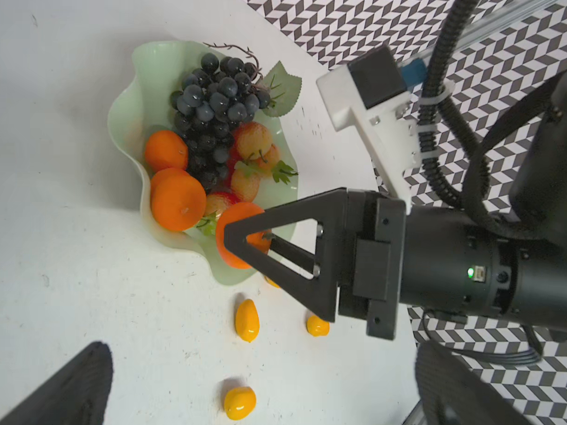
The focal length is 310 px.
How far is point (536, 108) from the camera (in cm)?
13.8
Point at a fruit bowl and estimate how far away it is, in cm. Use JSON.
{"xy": [141, 114], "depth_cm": 26.9}
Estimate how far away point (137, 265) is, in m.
0.270
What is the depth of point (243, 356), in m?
0.331
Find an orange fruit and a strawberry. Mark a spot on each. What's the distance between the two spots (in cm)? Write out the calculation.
Orange fruit: pixel (165, 152), depth ≈ 28.4 cm
Strawberry: pixel (252, 135), depth ≈ 32.4 cm
Offset across the image ≈ 8.2 cm
Depth offset = 32.4 − 28.4 = 4.0 cm
Distance = √(offset across the image² + depth offset²) = √(8.2² + 4.0²) = 9.1 cm
